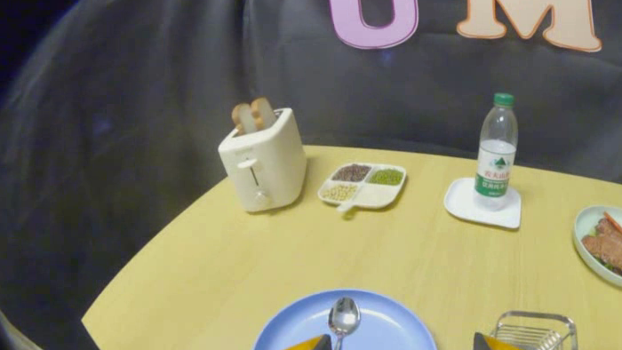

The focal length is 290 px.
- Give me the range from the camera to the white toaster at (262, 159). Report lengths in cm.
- 53.6 cm
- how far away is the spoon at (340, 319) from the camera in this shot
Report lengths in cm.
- 31.2 cm
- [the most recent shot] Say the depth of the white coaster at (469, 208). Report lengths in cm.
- 45.0 cm
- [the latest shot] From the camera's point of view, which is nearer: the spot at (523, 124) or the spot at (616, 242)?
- The spot at (616, 242)
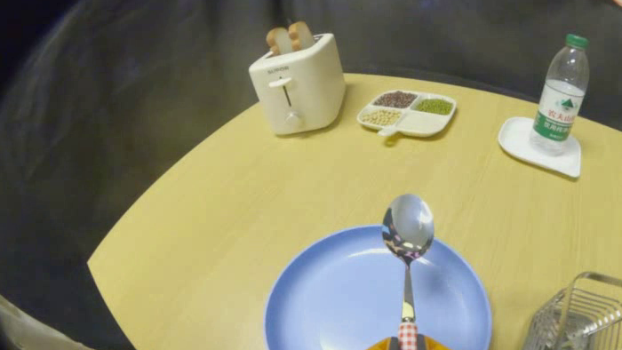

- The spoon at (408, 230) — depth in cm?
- 19.1 cm
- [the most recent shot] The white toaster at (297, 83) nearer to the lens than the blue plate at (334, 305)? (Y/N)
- N
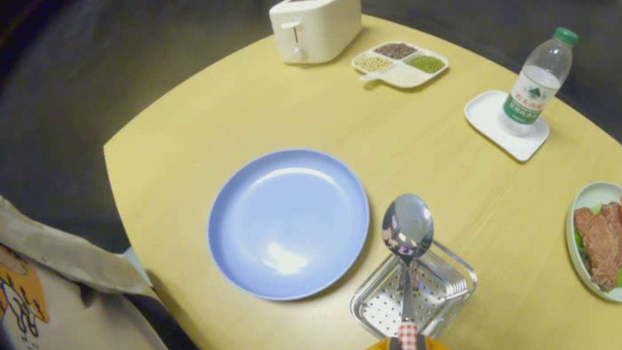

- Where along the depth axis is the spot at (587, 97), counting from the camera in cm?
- 39.4 cm
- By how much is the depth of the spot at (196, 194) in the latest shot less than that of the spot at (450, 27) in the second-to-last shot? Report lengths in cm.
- 9.6 cm
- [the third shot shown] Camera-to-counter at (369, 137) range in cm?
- 43.8 cm
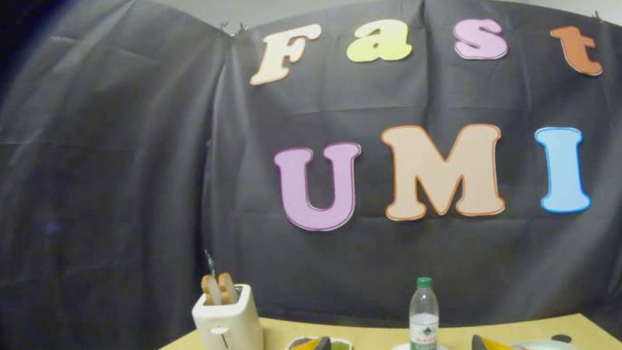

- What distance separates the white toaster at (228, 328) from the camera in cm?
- 52.0 cm
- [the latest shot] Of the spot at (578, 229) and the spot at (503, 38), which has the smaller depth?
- The spot at (578, 229)
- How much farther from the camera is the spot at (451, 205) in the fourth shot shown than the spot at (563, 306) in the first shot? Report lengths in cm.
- 50.5 cm
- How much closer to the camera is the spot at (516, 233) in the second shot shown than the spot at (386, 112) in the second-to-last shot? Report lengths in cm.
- 20.1 cm
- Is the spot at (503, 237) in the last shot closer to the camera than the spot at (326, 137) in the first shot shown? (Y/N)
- Y
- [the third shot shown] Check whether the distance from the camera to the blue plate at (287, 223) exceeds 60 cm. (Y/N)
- N
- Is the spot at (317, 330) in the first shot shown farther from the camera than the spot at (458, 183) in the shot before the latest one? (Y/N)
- N
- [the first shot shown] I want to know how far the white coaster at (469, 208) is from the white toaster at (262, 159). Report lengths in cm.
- 38.7 cm
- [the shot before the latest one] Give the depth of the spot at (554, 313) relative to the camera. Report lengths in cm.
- 22.0 cm
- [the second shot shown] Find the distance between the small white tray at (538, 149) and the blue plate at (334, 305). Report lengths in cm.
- 39.3 cm
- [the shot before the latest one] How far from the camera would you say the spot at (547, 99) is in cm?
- 30.3 cm
